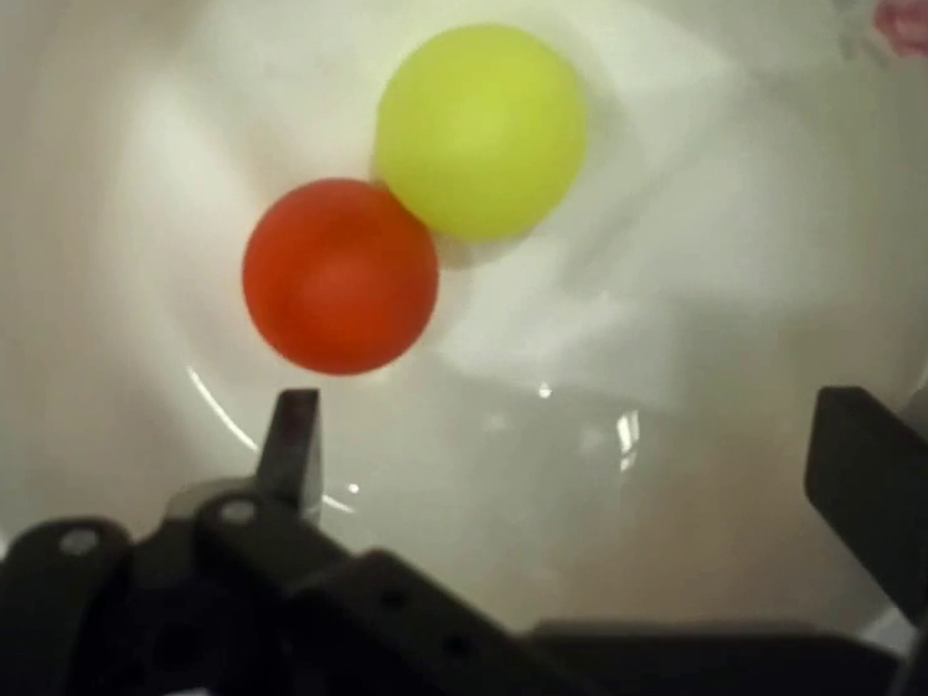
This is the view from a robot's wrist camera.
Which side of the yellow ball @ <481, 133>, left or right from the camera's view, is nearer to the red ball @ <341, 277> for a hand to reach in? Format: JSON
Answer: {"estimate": "left"}
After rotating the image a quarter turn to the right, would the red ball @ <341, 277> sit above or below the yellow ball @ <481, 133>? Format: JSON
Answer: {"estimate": "above"}
